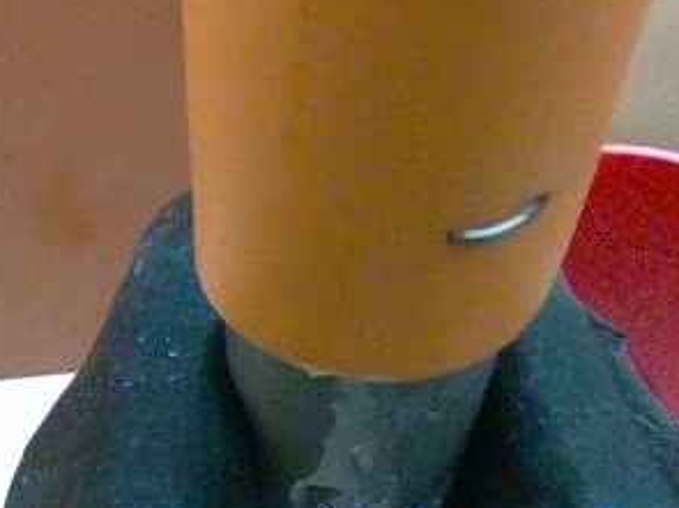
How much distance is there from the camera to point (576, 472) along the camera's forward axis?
0.06m

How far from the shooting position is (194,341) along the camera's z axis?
0.07 m

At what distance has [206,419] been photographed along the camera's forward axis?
65 mm

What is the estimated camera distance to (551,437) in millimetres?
66

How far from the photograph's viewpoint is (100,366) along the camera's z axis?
0.07m

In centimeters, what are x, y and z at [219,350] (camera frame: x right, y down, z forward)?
(-0.9, 0.7, 7.0)

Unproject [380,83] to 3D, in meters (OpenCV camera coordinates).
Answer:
(0.002, -0.010, 0.056)

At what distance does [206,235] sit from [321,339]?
0.034ft

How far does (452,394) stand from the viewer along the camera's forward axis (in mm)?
66

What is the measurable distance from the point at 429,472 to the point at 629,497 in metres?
0.01

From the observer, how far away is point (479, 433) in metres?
0.07

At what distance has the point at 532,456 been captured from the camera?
0.07 meters

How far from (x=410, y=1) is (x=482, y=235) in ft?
0.05

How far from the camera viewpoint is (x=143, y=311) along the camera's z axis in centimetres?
7.1

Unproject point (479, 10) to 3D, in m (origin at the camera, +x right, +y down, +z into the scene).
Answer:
(0.008, -0.014, 0.052)
